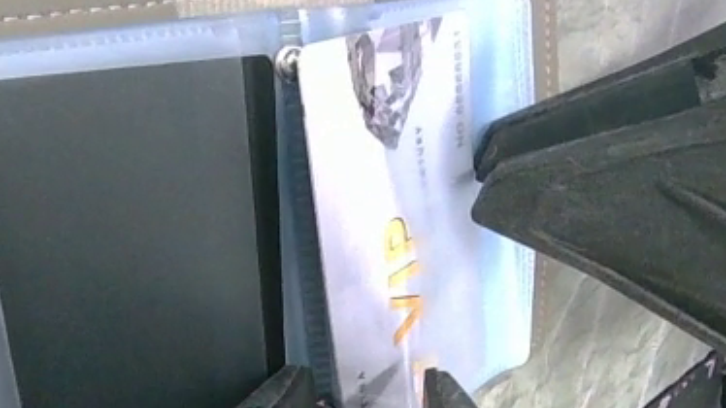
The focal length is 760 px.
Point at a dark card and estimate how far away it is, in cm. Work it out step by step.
Position in the image: (127, 179)
Endpoints: (0, 298), (278, 268)
Span in the image = √((278 − 0)² + (298 − 268)²) = 280 px
Physical span ≈ 4.8 cm
Distance = focal length × physical span ÷ span in the image = 760 × 4.8 ÷ 280 = 13.0 cm
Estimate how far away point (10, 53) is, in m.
0.104
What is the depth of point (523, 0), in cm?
17.7
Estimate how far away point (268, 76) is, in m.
0.132
